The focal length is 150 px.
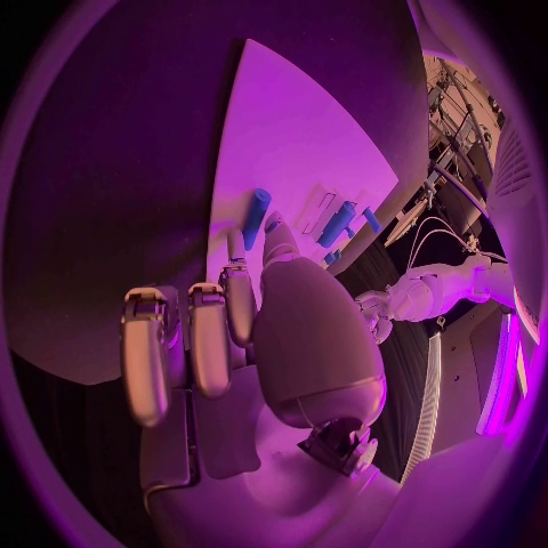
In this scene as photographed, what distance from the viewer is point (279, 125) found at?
0.269ft

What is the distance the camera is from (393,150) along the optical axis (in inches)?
6.29

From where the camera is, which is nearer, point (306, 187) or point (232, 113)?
point (232, 113)

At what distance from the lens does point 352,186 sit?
17.8 cm

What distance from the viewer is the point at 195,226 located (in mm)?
114

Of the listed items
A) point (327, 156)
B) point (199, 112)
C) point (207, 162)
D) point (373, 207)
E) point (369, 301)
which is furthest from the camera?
point (369, 301)

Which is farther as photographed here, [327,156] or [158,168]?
[327,156]

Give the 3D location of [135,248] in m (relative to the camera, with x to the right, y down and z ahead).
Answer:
(-0.105, -0.016, 0.092)

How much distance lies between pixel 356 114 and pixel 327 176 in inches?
2.31

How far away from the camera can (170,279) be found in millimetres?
138

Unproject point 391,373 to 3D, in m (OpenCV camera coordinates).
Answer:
(1.234, 0.823, 1.151)

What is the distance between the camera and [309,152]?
0.110 m

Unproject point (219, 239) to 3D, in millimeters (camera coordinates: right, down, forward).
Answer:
(-45, -24, 132)

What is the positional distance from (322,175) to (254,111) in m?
0.092

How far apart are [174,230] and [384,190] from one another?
0.355m

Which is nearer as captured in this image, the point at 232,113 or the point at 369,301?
the point at 232,113

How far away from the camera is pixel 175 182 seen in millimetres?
79

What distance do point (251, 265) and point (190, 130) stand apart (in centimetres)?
14.3

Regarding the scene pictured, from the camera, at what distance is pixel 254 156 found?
92 mm

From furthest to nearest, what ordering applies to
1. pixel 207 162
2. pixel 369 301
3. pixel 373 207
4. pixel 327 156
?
pixel 369 301 > pixel 373 207 > pixel 327 156 > pixel 207 162

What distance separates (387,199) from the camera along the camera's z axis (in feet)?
1.029

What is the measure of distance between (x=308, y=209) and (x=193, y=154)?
0.128 meters
